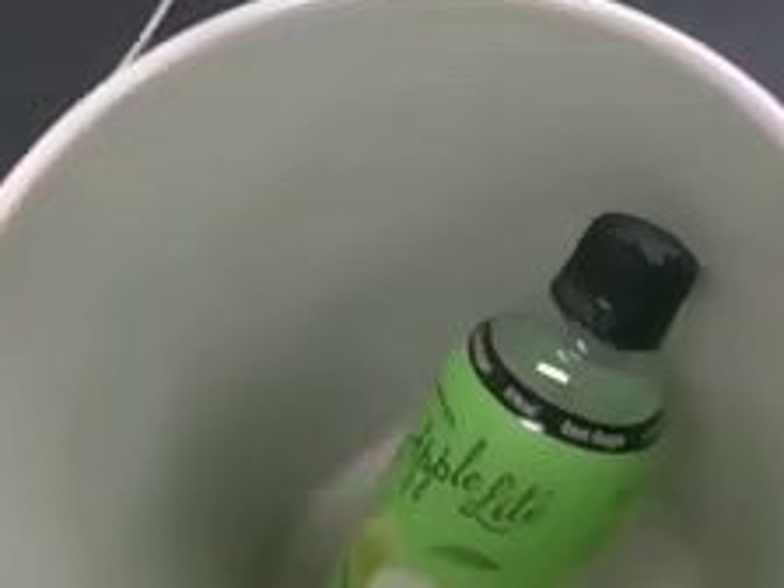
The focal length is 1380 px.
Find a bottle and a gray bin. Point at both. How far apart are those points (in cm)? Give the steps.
Bottle: pixel (463, 551), depth ≈ 36.2 cm
Gray bin: pixel (155, 309), depth ≈ 37.1 cm
Difference across the image ≈ 10.4 cm
Depth difference = 37.1 - 36.2 = 0.9 cm
Straight-line distance = √(difference across the image² + depth difference²) = √(10.4² + 0.9²) = 10.4 cm
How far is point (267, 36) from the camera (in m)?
0.321
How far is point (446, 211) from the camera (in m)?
0.393
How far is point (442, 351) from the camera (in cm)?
46.6
